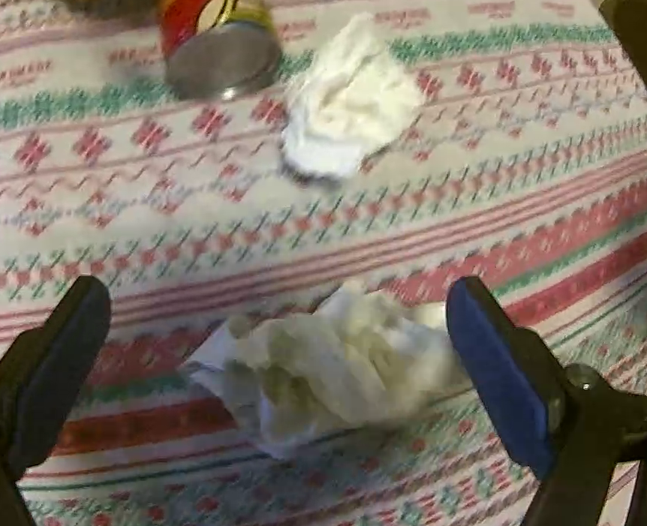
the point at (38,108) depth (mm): 177
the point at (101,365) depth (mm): 165
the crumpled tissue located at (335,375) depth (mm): 159
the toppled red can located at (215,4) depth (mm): 156
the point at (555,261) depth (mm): 212
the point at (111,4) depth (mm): 199
